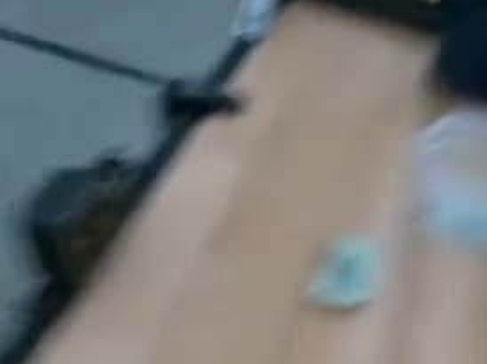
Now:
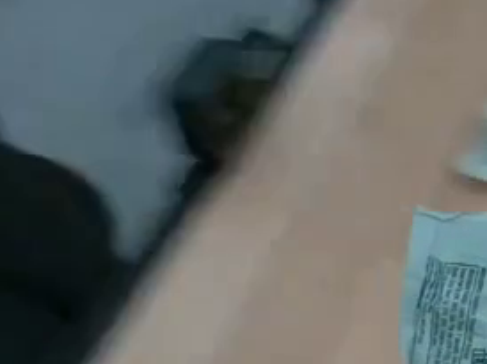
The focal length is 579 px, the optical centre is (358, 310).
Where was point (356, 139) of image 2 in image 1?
[214, 264]
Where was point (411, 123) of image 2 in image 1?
[264, 251]
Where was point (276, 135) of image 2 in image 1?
[135, 259]
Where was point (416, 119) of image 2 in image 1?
[269, 248]
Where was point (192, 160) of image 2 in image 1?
[45, 282]
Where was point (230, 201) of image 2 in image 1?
[89, 324]
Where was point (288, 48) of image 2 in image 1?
[144, 175]
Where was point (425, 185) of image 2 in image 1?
[280, 308]
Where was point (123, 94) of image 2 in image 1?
out of view
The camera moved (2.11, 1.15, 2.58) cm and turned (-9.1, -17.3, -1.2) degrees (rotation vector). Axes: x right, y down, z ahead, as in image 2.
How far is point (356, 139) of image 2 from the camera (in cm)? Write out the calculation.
Match in image 1: (214, 264)
Lens distortion: small
With the camera's turn undone = (214, 264) rotated by (9.1, 17.3, 1.2) degrees = (393, 170)
Disparity in x = 393 - 356 = 37 px
Pixels from centre = 393 - 358 = 35 px
Depth = (focal length * move right - pixels from centre * move ahead) / disparity = (579 * 2.11 - 35 * 2.58) / 37 = (1221.69 - 90.3) / 37 = 1131.39 / 37 = 30.6 cm
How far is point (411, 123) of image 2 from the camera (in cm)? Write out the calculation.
Match in image 1: (264, 251)
Lens distortion: small
With the camera's turn undone = (264, 251) rotated by (9.1, 17.3, 1.2) degrees = (443, 155)
Disparity in x = 443 - 411 = 32 px
Pixels from centre = 443 - 358 = 85 px
Depth = (focal length * move right - pixels from centre * move ahead) / disparity = (579 * 2.11 - 85 * 2.58) / 32 = (1221.69 - 219.3) / 32 = 1002.39 / 32 = 31.3 cm
